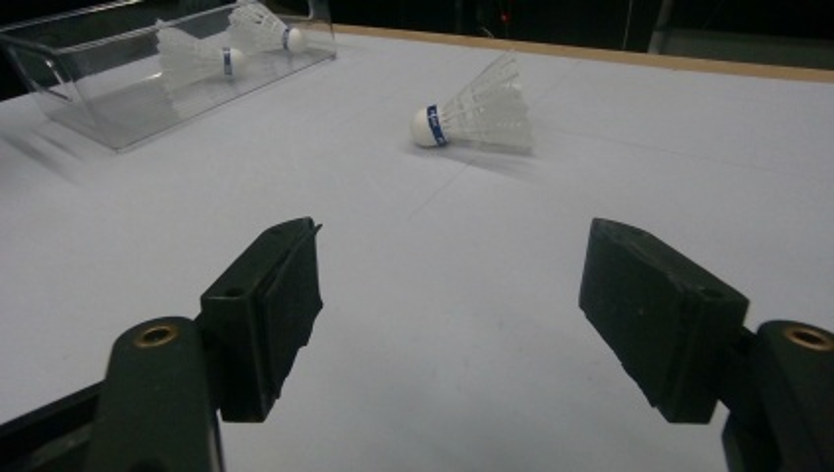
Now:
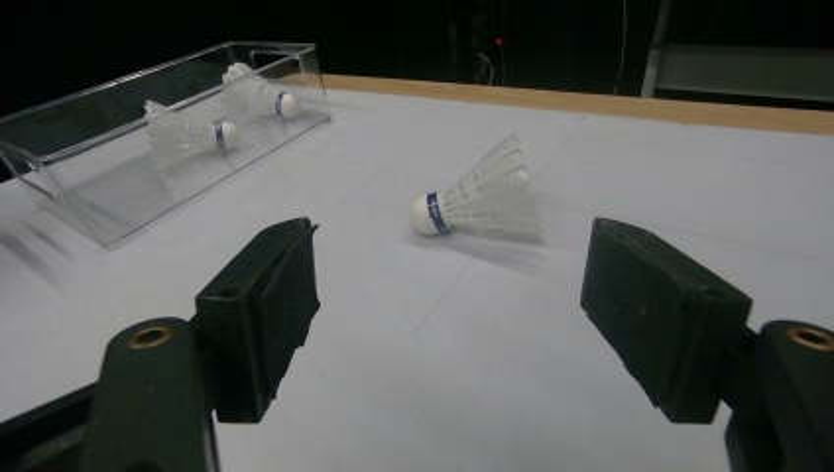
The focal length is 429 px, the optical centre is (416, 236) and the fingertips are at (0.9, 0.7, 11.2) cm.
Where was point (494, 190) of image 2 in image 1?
[489, 99]
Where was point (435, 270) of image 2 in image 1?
[431, 173]
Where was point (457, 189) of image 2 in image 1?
[455, 101]
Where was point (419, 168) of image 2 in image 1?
[421, 97]
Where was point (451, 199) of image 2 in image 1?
[449, 110]
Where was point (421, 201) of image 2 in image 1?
[422, 113]
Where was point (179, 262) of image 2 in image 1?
[187, 166]
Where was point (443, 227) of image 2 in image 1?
[441, 137]
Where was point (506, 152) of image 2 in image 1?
[504, 62]
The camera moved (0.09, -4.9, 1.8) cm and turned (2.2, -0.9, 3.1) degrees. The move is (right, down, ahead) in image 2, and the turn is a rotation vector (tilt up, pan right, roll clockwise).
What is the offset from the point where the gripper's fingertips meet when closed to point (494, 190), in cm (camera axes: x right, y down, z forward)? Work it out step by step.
In image 1: (489, 99)
Lens distortion: small
Corrected for the turn = (489, 99) rotated by (-2.2, 0.9, -3.1) degrees = (488, 113)
Disparity in y = 113 - 190 = -77 px
Pixels from centre = 113 - 236 = -123 px
Depth = (focal length * move down - pixels from centre * move ahead) / disparity = (429 * (-4.9) - (-123) * 1.8) / (-77) = (-2102.1 - (-221.4)) / (-77) = -1880.7 / (-77) = 24.4 cm
Right of the camera = (x - centre x) * depth / focal length = (494 - 416) * 24.4 / 429 = 4.4 cm
Down from the camera = (y - centre y) * depth / focal length = (190 - 236) * 24.4 / 429 = -2.6 cm
From the fingertips = (right, down, depth) - fingertips = (4.4, -2.6, 24.4) - (0.9, 0.7, 11.2) = (3.5, -3.3, 13.2) cm
Would the fingertips close on that exact spot? no
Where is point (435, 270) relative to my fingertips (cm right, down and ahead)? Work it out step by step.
In image 1: (431, 173)
Lens distortion: small
Corrected for the turn = (431, 173) rotated by (-2.2, 0.9, -3.1) degrees = (435, 189)
Disparity in y = 189 - 270 = -81 px
Pixels from centre = 189 - 236 = -47 px
Depth = (focal length * move down - pixels from centre * move ahead) / disparity = (429 * (-4.9) - (-47) * 1.8) / (-81) = (-2102.1 - (-84.6)) / (-81) = -2017.5 / (-81) = 24.9 cm
Right of the camera = (x - centre x) * depth / focal length = (435 - 416) * 24.9 / 429 = 1.1 cm
Down from the camera = (y - centre y) * depth / focal length = (270 - 236) * 24.9 / 429 = 2.0 cm
From the fingertips = (right, down, depth) - fingertips = (1.1, 2.0, 24.9) - (0.9, 0.7, 11.2) = (0.2, 1.3, 13.7) cm
Would the fingertips close on that exact spot? no
